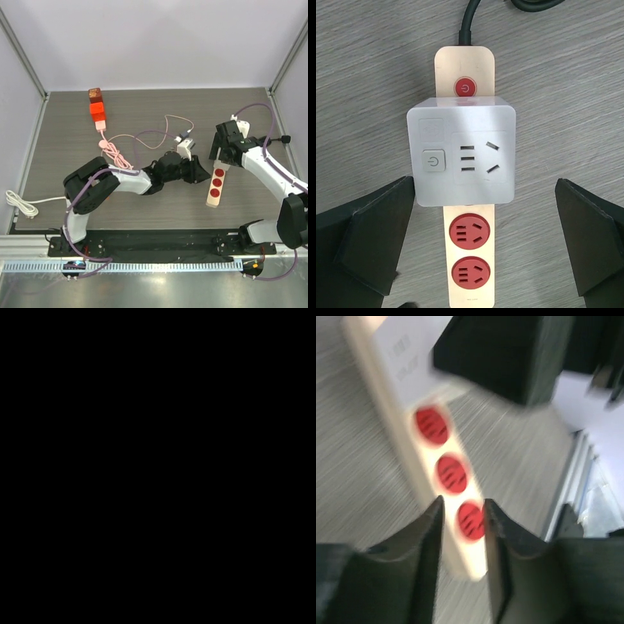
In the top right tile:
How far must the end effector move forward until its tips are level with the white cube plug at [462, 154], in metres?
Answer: 0.008 m
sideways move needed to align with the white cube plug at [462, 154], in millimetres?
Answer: Left: 12 mm
